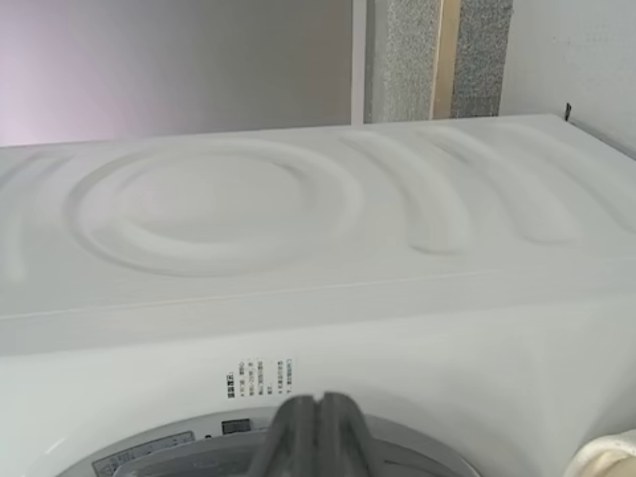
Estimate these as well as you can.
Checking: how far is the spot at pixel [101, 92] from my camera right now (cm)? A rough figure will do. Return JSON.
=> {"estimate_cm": 128}
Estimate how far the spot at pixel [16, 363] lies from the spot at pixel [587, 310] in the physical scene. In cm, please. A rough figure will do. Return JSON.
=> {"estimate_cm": 39}
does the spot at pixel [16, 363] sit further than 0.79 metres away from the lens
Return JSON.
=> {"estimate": false}
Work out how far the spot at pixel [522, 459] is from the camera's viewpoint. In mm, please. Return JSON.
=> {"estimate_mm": 524}
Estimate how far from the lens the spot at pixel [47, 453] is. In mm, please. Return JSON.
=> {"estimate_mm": 442}
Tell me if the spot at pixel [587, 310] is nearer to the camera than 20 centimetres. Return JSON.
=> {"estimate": false}
